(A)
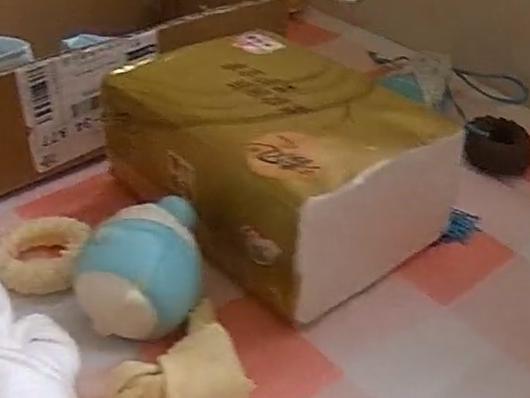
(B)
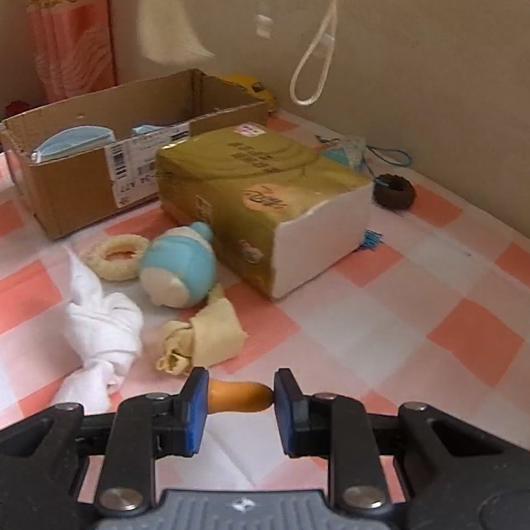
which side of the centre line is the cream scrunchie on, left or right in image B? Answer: Left.
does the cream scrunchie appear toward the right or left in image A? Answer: Left.
